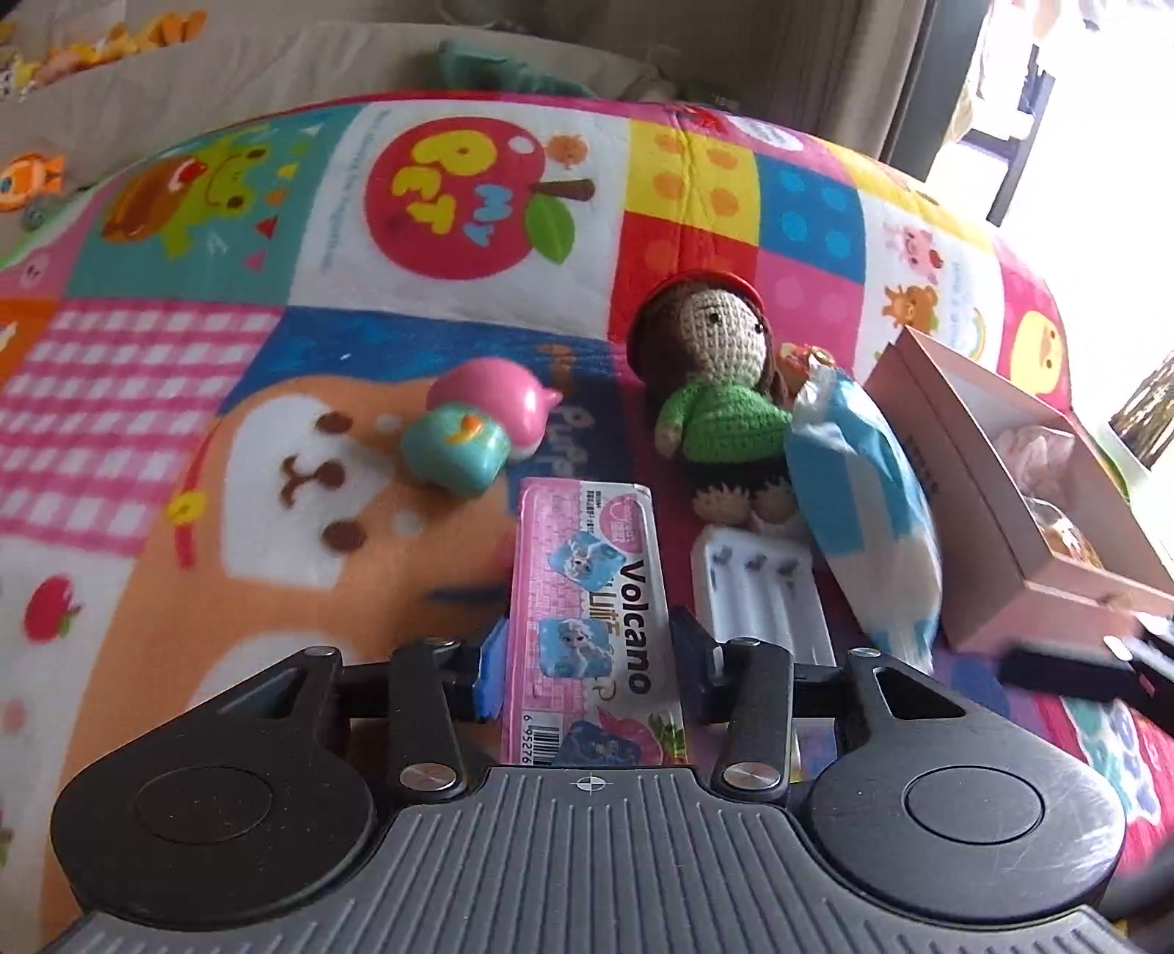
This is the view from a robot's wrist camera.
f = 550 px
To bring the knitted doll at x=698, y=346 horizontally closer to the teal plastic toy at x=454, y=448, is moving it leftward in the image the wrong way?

no

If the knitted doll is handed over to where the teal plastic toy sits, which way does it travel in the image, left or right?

left

